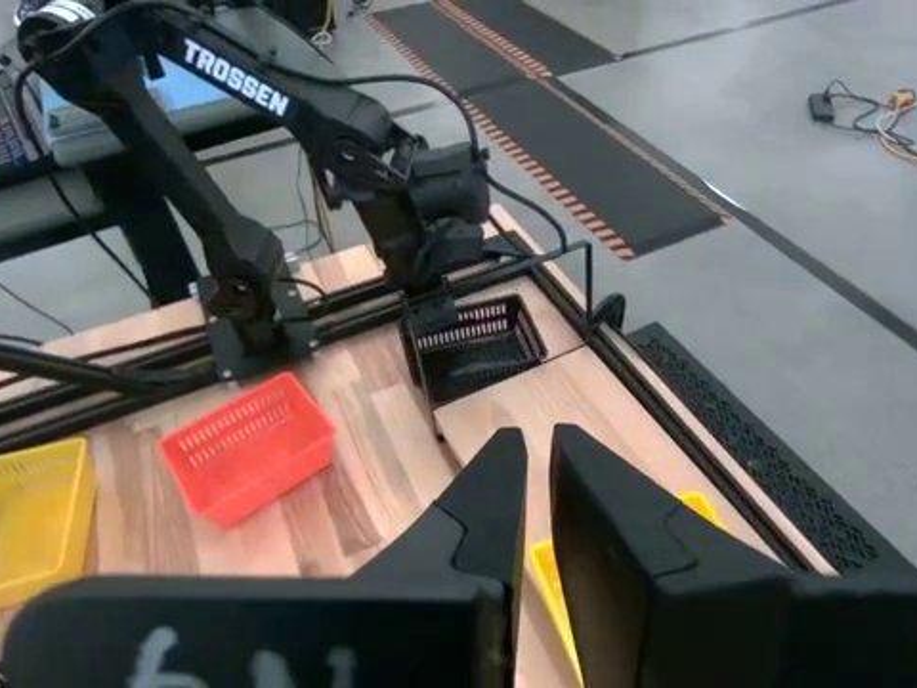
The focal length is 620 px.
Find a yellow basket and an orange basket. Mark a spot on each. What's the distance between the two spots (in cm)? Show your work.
Yellow basket: pixel (14, 547), depth: about 61.9 cm
Orange basket: pixel (247, 451), depth: about 69.1 cm
Offset across the image: about 22.9 cm
Depth offset = 69.1 - 61.9 = 7.2 cm
Straight-line distance = sqrt(offset across the image^2 + depth offset^2) = sqrt(22.9^2 + 7.2^2) = 24.0 cm
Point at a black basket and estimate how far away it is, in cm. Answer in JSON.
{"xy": [476, 352], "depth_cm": 76.9}
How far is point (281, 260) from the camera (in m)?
0.745
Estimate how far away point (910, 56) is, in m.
3.365
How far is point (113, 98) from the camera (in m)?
0.553
